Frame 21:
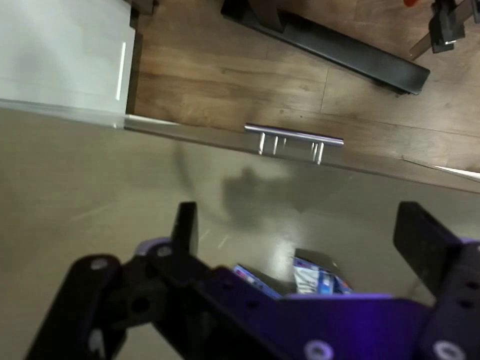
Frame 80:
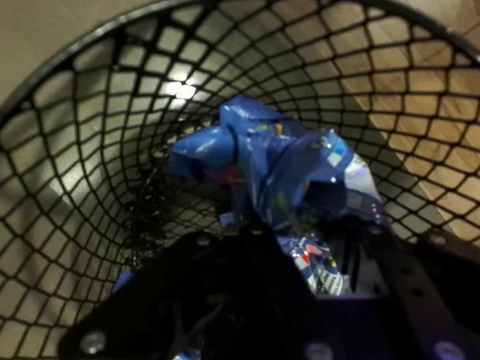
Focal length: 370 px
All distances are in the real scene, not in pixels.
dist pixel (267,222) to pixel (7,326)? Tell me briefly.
Around 0.157 meters, point to point.
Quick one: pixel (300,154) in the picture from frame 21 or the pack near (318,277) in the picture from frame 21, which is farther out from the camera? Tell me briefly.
My answer is pixel (300,154) in the picture from frame 21.
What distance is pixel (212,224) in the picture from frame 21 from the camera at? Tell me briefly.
About 0.376 meters from the camera.
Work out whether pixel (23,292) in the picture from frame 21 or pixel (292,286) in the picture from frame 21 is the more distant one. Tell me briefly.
pixel (23,292) in the picture from frame 21
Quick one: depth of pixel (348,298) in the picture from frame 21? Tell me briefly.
Estimated at 0.098 meters.
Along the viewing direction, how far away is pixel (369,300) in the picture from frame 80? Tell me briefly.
The depth is 0.097 meters.
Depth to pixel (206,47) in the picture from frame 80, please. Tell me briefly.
That's 0.187 meters.
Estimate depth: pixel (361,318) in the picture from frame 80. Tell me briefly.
Approximately 0.090 meters.
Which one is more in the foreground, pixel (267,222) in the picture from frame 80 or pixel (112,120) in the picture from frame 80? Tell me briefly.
That's pixel (267,222) in the picture from frame 80.
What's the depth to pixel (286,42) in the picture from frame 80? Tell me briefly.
Looks like 0.195 meters.
